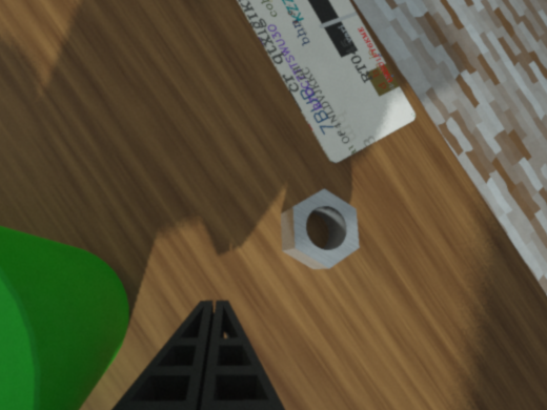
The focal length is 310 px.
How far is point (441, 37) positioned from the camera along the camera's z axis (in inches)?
63.06

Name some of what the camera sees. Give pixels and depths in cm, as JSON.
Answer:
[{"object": "nut", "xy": [337, 226], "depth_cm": 12.2}, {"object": "card", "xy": [326, 60], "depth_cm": 14.6}]

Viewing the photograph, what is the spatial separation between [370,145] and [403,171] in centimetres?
2.0

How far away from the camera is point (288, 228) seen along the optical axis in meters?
0.114

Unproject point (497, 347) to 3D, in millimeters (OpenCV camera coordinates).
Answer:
(102, 66, 143)

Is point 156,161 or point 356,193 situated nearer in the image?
point 156,161

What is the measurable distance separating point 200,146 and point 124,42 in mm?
49

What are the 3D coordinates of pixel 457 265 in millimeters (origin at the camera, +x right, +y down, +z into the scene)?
(84, 28, 146)

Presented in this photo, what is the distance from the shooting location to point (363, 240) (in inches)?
5.24

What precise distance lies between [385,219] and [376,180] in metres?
0.018

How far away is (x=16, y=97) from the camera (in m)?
0.102

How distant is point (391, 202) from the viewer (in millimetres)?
142

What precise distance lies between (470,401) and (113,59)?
0.203m

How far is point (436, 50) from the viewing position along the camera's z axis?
1571mm

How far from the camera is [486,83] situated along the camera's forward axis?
163.4 cm

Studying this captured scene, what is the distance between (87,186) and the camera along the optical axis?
0.338ft
